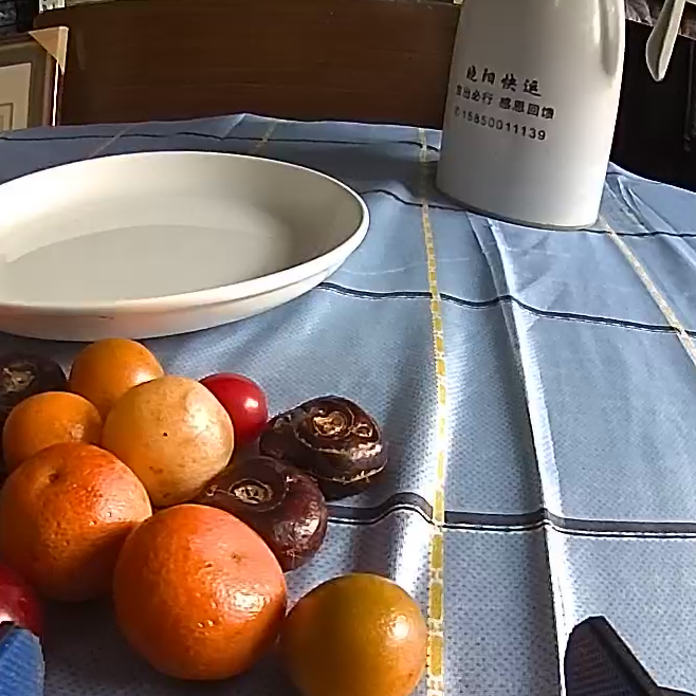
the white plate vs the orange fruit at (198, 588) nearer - The orange fruit.
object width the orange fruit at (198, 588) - 4.3 centimeters.
